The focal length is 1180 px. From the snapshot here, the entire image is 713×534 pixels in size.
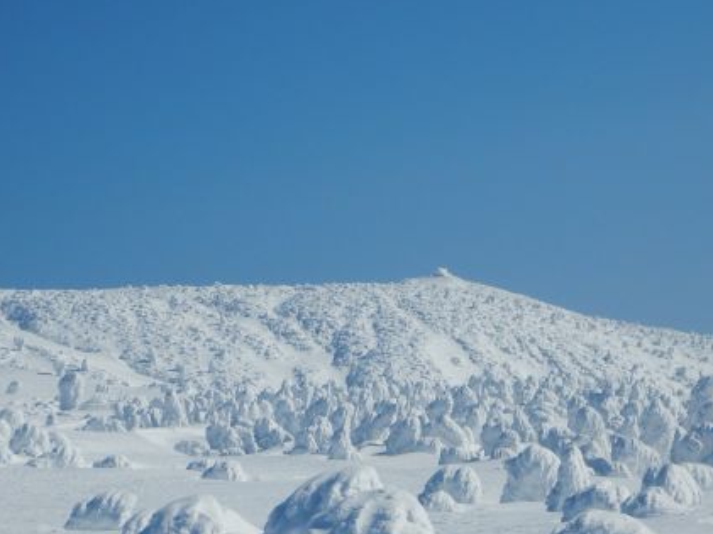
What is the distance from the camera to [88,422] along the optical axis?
5777cm

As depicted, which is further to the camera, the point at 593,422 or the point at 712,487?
the point at 593,422

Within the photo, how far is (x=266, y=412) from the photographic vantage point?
60.8 meters

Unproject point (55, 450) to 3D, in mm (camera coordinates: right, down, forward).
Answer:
(-10607, 6442, 41121)

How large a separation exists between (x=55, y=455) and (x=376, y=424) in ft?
61.7

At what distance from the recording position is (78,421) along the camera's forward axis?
60290 millimetres

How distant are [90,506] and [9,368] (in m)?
54.1

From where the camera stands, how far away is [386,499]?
44.1 feet

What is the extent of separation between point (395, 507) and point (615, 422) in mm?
40957

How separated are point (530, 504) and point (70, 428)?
30879 mm

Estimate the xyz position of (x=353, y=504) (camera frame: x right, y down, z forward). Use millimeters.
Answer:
(-40, 2733, 13530)

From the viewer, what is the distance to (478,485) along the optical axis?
30.5 m

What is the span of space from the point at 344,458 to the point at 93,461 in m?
9.39

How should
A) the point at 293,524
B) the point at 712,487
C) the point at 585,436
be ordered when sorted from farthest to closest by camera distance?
the point at 585,436 → the point at 712,487 → the point at 293,524

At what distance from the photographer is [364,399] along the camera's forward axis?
67.6 meters

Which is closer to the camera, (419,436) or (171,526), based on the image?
(171,526)

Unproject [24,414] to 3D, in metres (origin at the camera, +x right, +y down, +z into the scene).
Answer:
(-16.44, 7.31, 57.90)

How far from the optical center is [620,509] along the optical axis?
81.8 feet

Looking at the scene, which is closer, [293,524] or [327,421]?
[293,524]

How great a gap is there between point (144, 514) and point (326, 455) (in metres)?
30.1

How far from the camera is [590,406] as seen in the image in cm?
5712

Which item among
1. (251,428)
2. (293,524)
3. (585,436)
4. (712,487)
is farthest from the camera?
(251,428)

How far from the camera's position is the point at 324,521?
44.2 ft
